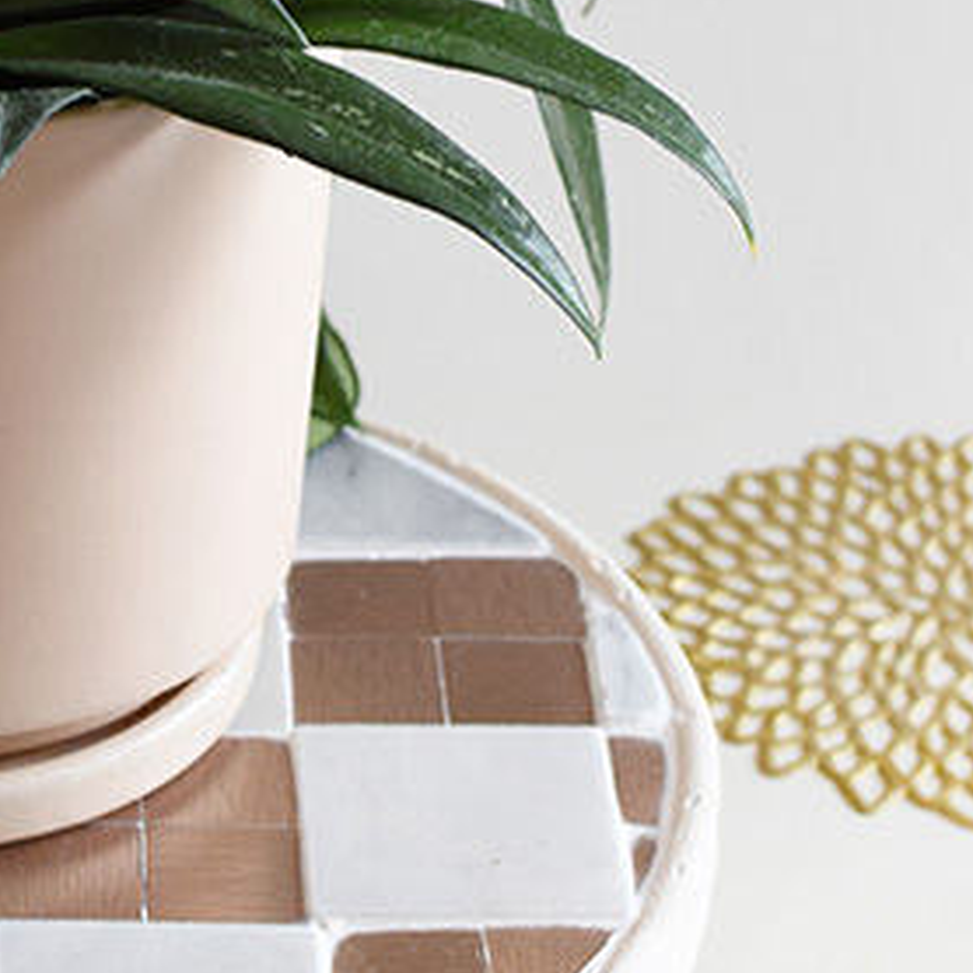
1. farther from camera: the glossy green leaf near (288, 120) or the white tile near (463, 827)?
the white tile
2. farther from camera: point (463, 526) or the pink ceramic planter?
point (463, 526)
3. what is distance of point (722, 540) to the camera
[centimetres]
around 122.8 cm
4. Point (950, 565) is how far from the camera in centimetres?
around 122.3 cm
